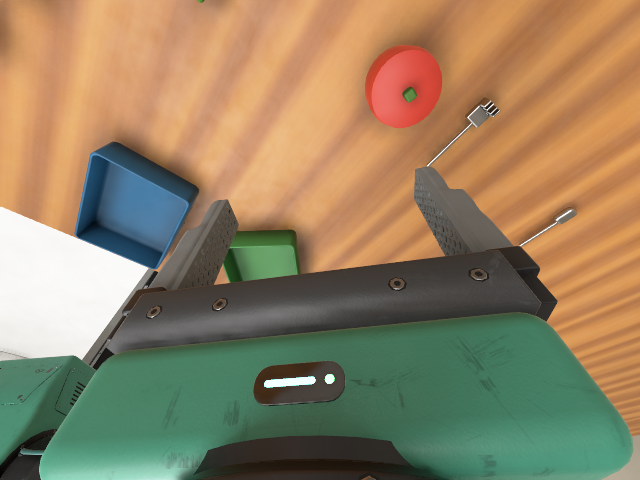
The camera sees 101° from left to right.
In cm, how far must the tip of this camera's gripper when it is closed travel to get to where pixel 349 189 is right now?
30.2

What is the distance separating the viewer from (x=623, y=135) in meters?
0.394

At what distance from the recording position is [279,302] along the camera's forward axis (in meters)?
0.074

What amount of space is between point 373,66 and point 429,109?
0.276ft

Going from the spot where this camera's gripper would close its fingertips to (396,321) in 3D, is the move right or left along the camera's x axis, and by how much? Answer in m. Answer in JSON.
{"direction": "right", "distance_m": 0.018}

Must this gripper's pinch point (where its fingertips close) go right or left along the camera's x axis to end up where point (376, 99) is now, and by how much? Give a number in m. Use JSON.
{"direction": "right", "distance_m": 0.066}

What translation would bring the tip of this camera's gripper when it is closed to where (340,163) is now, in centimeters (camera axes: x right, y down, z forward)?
(3.2, -9.7, 26.3)

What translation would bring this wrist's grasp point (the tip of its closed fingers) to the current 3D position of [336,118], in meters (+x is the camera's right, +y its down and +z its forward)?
(0.023, -0.149, 0.221)

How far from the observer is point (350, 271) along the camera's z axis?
0.078 m

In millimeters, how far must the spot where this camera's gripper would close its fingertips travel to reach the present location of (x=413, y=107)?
225

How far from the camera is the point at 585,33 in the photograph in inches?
12.64

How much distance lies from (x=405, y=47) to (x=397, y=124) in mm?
77

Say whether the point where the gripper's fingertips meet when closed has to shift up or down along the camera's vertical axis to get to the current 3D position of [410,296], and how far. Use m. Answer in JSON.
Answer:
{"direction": "down", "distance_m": 0.040}

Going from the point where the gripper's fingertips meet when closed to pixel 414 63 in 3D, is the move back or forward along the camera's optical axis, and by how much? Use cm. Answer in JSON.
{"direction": "forward", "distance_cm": 12.4}

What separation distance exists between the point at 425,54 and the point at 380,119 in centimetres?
7.6

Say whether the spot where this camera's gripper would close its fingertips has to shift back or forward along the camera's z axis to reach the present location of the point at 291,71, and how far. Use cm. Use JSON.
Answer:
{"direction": "forward", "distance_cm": 18.6}

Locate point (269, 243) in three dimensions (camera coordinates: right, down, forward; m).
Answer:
(-0.090, 0.006, 0.474)

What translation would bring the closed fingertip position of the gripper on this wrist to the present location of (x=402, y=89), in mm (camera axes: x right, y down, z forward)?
(92, -144, 137)

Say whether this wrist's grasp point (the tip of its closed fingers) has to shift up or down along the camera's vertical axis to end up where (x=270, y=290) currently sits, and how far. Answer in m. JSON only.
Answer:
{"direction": "down", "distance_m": 0.040}

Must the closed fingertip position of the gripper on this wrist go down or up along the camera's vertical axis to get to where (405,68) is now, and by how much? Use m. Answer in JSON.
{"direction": "up", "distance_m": 0.160}
